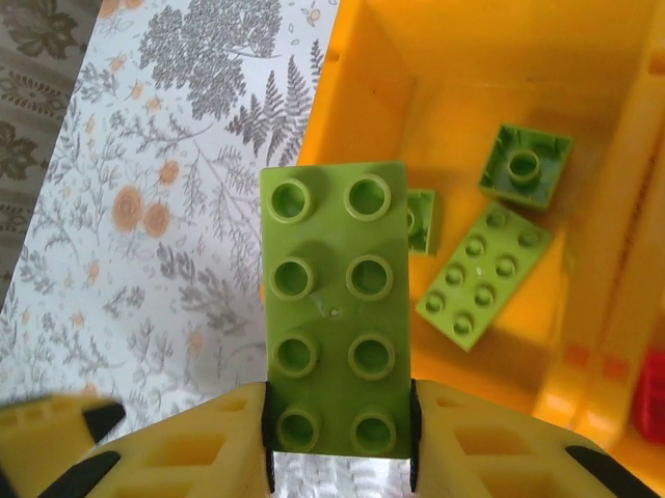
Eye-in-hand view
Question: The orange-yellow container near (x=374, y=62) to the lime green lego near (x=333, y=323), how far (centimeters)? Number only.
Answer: 14.4

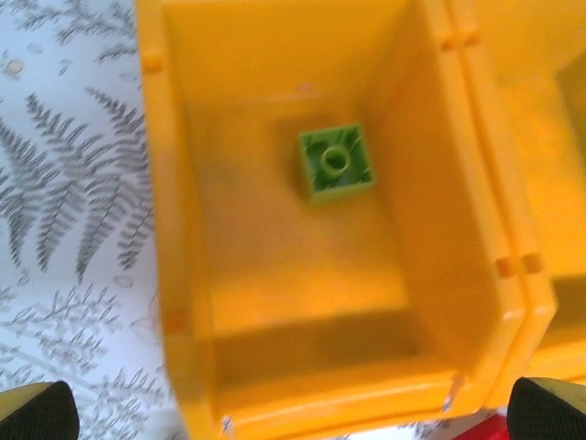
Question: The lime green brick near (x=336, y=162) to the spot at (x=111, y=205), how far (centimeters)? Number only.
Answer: 11.4

